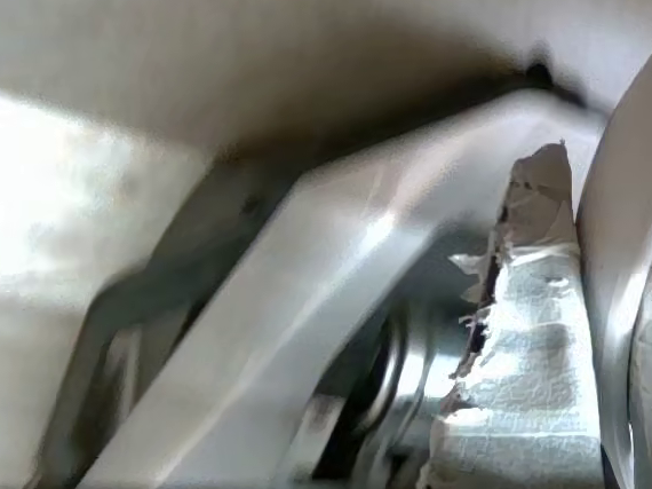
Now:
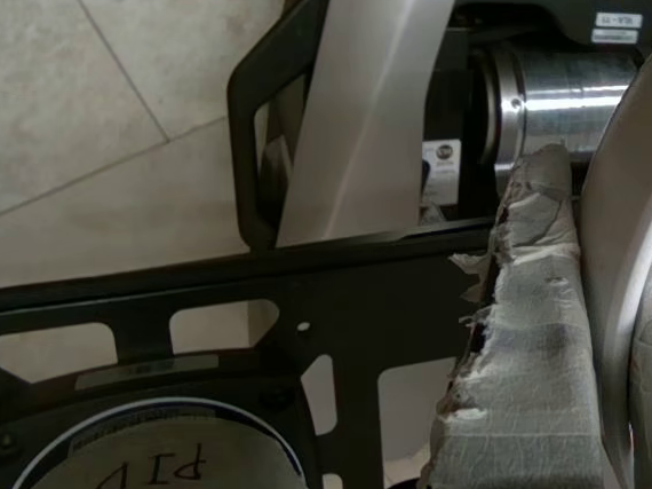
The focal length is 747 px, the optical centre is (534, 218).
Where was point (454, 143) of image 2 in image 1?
[337, 403]
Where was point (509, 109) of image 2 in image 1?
[403, 389]
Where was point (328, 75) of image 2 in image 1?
[220, 320]
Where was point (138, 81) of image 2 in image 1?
out of view
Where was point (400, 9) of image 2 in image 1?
[329, 278]
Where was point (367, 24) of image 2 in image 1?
[286, 283]
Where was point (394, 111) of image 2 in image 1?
[279, 380]
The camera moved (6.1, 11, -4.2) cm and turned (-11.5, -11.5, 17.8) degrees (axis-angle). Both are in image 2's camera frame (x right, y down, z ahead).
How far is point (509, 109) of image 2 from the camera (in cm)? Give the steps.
Same point in image 1: (403, 389)
Lens distortion: small
Corrected for the turn = (403, 389) rotated by (11.5, 11.5, -17.8) degrees = (587, 245)
Shift in y = 245 - 109 = 136 px
Pixels from centre = 245 - 218 = 27 px
Depth = (focal length * move down - pixels from centre * move ahead) / shift = (747 * 11 - 27 * (-4.2)) / 136 = (8217 - (-113.4)) / 136 = 8330.4 / 136 = 61.3 cm
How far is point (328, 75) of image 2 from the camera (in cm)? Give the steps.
Same point in image 1: (220, 320)
Lens distortion: small
Corrected for the turn = (220, 320) rotated by (11.5, 11.5, -17.8) degrees = (406, 232)
Shift in y = 232 - 75 = 157 px
Pixels from centre = 232 - 218 = 14 px
Depth = (focal length * move down - pixels from centre * move ahead) / shift = (747 * 11 - 14 * (-4.2)) / 157 = (8217 - (-58.8)) / 157 = 8275.8 / 157 = 52.7 cm
